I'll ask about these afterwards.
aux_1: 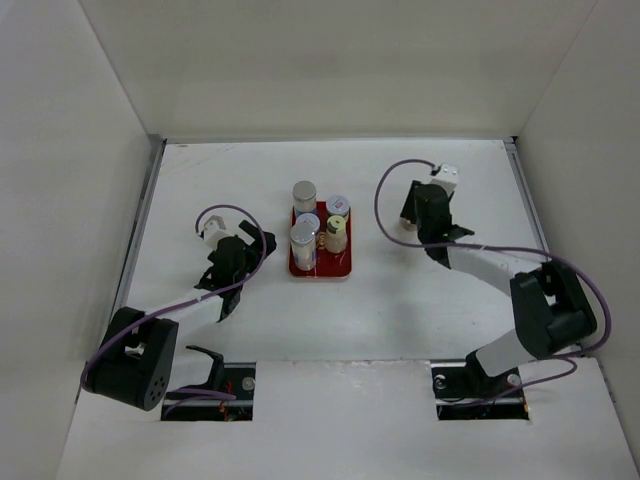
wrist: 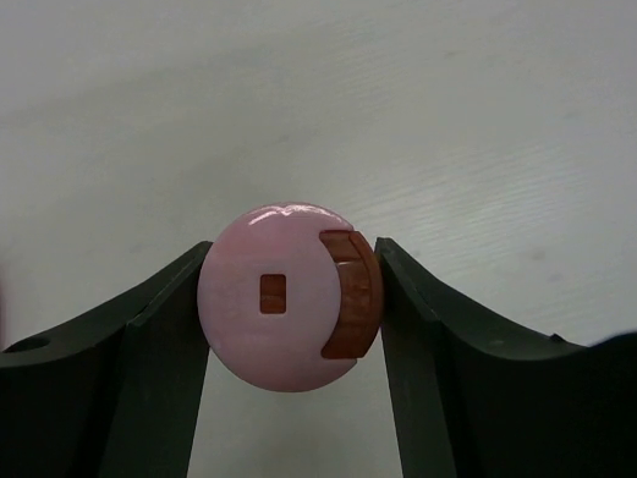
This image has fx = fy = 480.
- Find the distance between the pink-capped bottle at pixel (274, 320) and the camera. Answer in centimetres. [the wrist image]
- 11.3 centimeters
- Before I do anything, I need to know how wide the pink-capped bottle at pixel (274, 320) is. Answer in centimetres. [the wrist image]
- 4.5 centimeters
